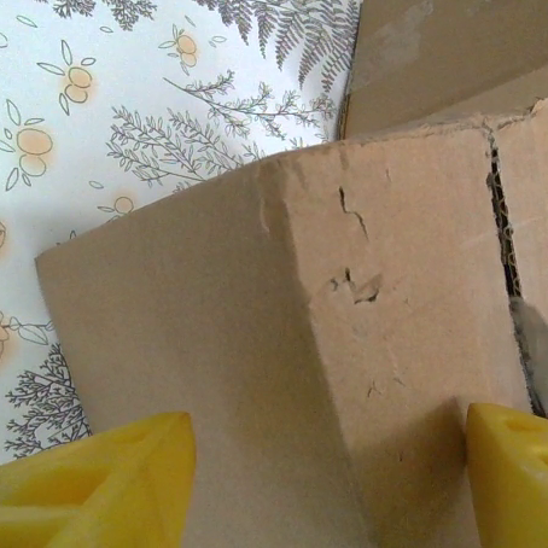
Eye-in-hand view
L/R offset to the carton at 289,283 from the tips?
Answer:
Left: 0.006 m.
